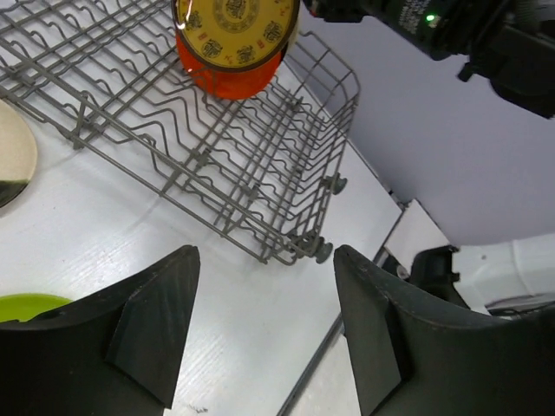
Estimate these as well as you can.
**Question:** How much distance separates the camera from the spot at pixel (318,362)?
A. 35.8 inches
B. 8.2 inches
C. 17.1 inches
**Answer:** C.

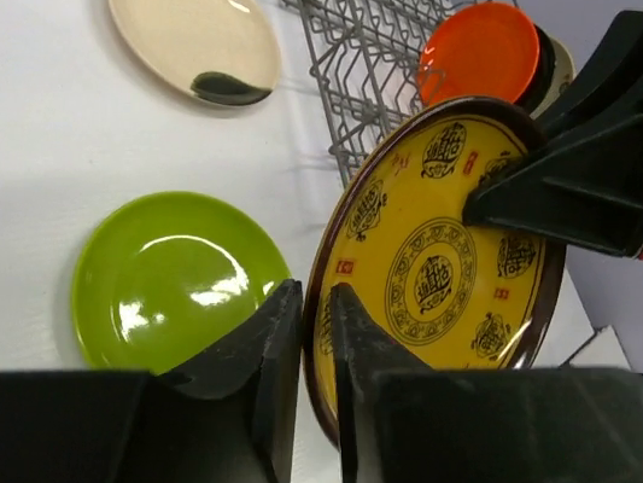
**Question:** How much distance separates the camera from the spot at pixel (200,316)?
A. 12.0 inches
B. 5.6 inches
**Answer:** A.

